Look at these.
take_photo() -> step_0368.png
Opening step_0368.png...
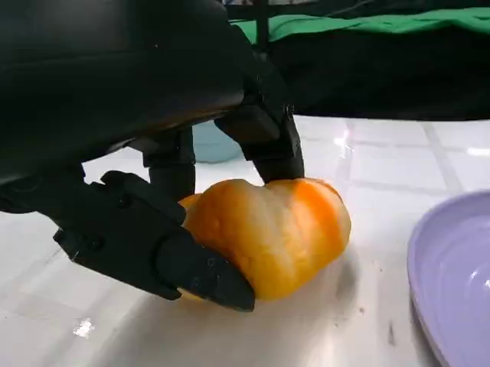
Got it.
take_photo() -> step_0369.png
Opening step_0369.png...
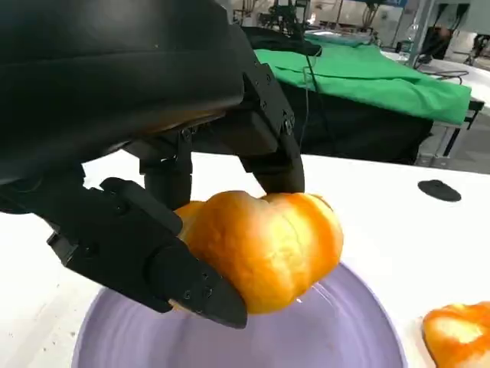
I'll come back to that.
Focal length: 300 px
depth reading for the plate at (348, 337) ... 21.1 cm
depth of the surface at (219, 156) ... 44.3 cm
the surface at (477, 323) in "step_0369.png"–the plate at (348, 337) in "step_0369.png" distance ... 8.5 cm
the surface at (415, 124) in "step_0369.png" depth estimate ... 63.9 cm
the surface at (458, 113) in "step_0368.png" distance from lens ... 51.2 cm
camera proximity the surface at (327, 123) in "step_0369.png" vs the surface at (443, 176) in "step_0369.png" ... the surface at (443, 176) in "step_0369.png"
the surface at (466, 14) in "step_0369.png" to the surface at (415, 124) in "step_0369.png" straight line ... 59.7 cm
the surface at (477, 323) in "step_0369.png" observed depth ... 20.0 cm
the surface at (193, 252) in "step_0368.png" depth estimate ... 9.8 cm
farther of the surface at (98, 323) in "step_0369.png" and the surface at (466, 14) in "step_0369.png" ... the surface at (466, 14) in "step_0369.png"
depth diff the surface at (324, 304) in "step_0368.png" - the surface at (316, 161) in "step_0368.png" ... -13.8 cm
